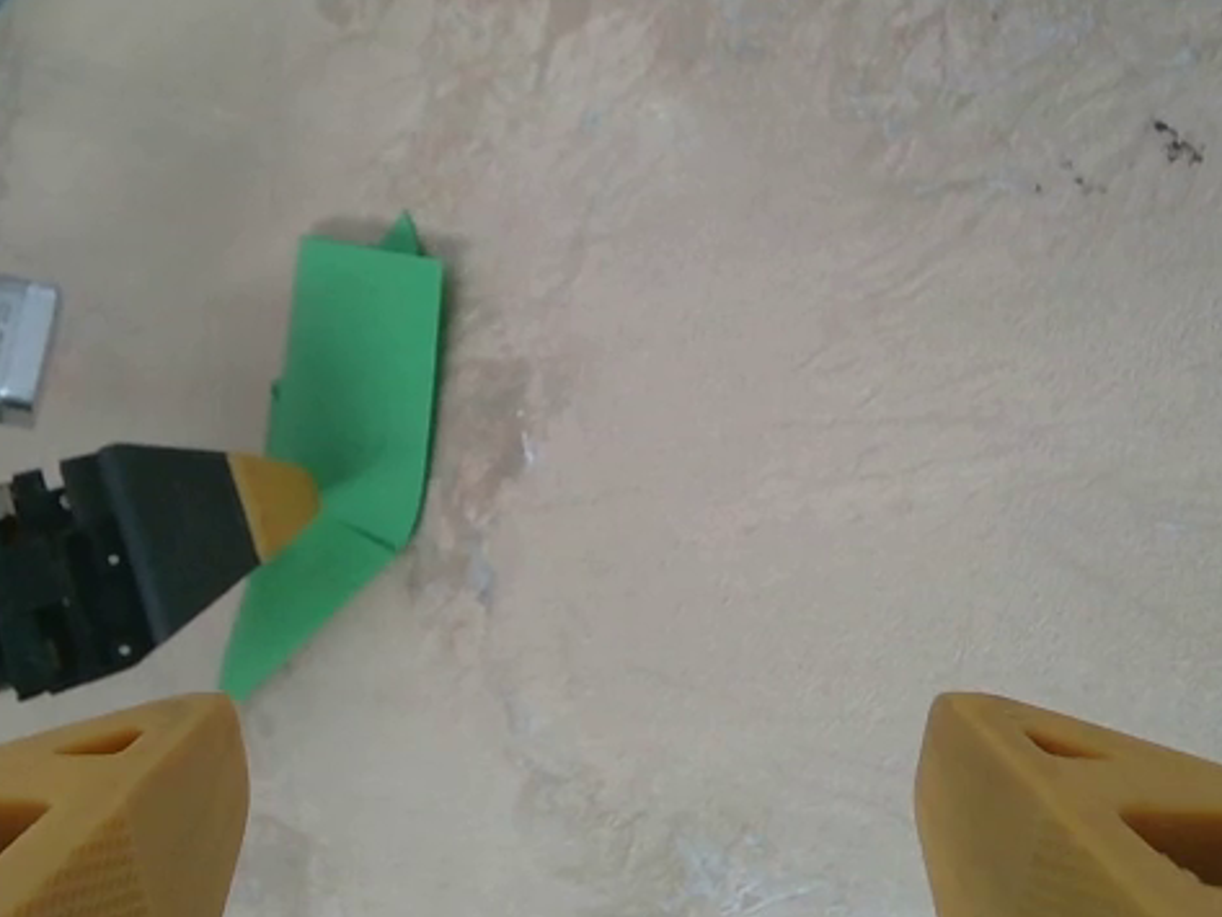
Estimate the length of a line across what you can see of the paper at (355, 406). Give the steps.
Physical span ~ 14.5 cm
Endpoints: (314, 633), (386, 236)
Span in the image = sqrt((386 - 314)**2 + (633 - 236)**2) = 403 px
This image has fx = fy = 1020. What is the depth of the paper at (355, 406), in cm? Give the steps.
Distance from the camera = focal length * physical span / span in the image = 1020 * 14.5 / 403 = 36.7 cm
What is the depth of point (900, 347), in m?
0.226
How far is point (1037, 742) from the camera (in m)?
0.080
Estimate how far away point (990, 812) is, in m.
0.079
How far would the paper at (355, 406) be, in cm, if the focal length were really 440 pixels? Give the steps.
Distance from the camera = focal length * physical span / span in the image = 440 * 14.5 / 403 = 15.8 cm
